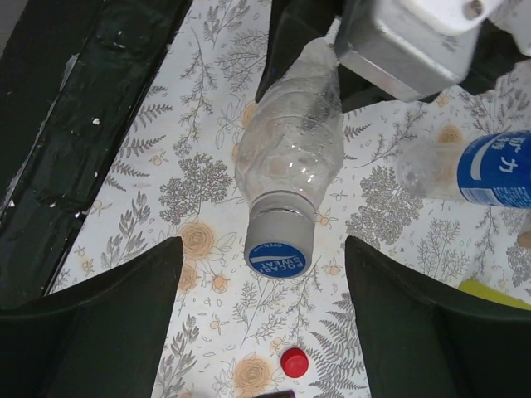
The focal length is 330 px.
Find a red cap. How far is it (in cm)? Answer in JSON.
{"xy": [294, 362], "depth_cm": 37.3}
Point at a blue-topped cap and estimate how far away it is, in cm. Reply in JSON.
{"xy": [278, 250], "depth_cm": 13.4}
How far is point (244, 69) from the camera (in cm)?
34.1
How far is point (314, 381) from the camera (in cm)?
39.2
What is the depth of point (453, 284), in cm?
42.0
